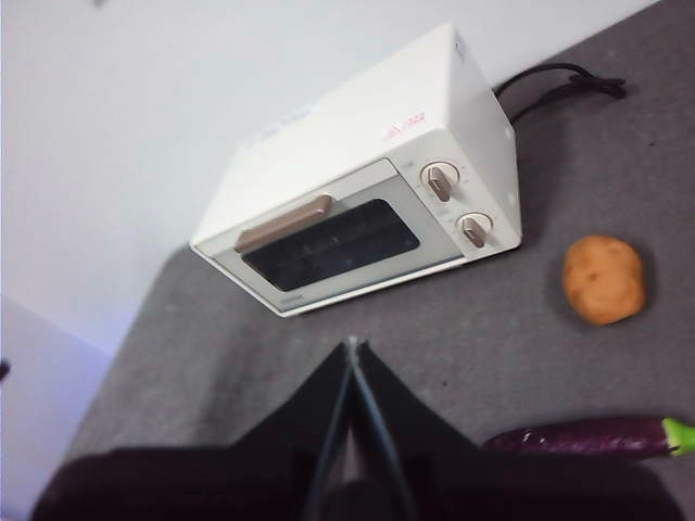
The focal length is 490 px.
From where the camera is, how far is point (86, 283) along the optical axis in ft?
4.509

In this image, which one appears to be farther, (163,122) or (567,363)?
(163,122)

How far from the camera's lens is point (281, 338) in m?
0.730

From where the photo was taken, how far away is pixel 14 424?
4.569ft

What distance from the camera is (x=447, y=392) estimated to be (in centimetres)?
50.5

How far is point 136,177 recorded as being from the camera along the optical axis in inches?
41.48

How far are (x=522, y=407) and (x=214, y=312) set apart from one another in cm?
61.2

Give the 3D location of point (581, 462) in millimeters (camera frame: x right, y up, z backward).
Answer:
(26, -24, -57)

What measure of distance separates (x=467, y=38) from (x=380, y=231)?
40.8 centimetres

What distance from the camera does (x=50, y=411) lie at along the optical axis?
1.476 metres

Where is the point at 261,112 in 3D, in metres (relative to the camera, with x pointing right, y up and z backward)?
(-0.174, 0.270, -0.900)

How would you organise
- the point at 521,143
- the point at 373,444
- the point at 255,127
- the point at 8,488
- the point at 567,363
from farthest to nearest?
the point at 8,488 > the point at 255,127 > the point at 521,143 > the point at 567,363 > the point at 373,444

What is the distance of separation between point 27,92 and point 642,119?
103.0 centimetres

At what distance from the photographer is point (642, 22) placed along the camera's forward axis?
686 millimetres

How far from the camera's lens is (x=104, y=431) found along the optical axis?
2.851 ft

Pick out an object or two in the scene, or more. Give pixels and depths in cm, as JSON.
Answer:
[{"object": "sweet potato", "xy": [604, 281], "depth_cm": 42.1}, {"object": "oven", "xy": [364, 200], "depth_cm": 51.4}]

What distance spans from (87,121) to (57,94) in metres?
0.066

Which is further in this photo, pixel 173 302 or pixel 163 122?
pixel 173 302
